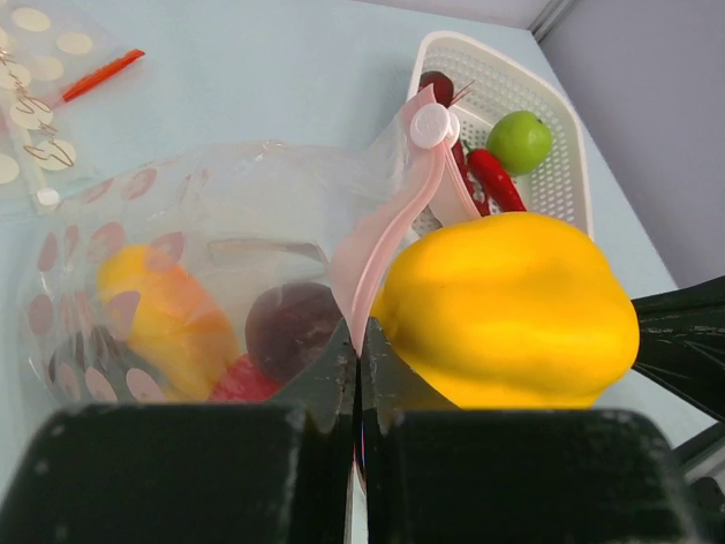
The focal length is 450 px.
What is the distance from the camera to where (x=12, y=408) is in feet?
0.97

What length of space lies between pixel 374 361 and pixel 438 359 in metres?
0.03

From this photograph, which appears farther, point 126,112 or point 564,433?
point 126,112

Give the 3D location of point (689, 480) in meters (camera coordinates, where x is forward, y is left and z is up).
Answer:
(0.508, -0.372, -0.237)

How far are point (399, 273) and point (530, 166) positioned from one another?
0.48 meters

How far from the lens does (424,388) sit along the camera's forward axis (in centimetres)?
8.9

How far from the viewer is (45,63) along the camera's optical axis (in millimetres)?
394

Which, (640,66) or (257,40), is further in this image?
(640,66)

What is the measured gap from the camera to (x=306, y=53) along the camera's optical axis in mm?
542

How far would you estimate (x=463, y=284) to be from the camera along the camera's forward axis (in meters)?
0.14

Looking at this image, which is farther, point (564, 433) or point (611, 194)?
point (611, 194)

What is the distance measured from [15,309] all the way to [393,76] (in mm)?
488

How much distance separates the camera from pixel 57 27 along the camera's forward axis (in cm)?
41.5

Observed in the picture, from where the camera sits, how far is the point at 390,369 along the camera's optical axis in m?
0.10

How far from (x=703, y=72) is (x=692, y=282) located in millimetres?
302

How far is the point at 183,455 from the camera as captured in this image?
3.2 centimetres

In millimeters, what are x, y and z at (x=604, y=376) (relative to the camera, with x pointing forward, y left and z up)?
(135, -73, -31)

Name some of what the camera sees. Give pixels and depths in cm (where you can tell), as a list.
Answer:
- white basket [568, 167]: 55.0 cm
- dark purple fruit [292, 329]
- red lobster [493, 179]: 54.4 cm
- orange-yellow mango [165, 317]
- clear zip-top bag [223, 213]
- green apple [520, 141]: 54.4 cm
